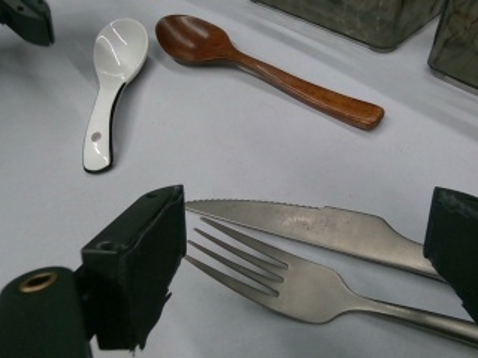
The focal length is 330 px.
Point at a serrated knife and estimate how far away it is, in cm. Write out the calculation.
Location: (315, 227)
Edges: (313, 246), (324, 208)
Apparent span = sqrt((324 - 313)^2 + (246 - 208)^2) = 40 px
True span ≈ 1.8 cm
Distance from the camera = focal length * true span / apparent span = 330 * 1.8 / 40 = 14.8 cm
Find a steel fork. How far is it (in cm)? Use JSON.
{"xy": [286, 278], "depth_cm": 13.0}
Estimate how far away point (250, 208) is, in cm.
15.3
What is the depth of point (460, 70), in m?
0.175
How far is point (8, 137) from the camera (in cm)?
21.7
